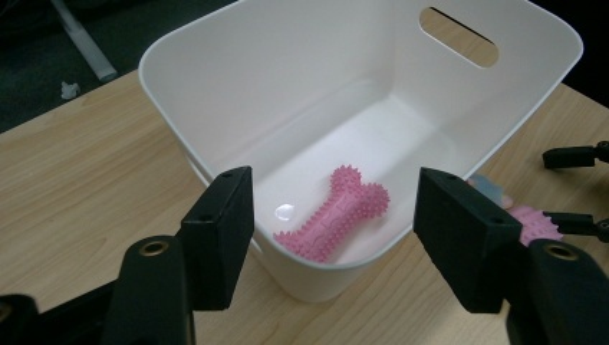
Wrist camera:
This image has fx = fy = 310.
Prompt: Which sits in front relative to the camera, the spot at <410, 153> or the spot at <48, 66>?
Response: the spot at <410, 153>

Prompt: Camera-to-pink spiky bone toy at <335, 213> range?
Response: 26.5 centimetres

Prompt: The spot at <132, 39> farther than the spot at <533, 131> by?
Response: 103.5 centimetres

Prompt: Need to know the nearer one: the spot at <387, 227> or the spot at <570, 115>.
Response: the spot at <387, 227>

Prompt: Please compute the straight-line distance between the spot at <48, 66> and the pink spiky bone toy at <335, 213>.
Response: 156.1 centimetres

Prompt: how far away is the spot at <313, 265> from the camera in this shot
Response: 12.4 centimetres

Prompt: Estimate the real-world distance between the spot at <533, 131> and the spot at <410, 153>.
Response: 15.9 centimetres

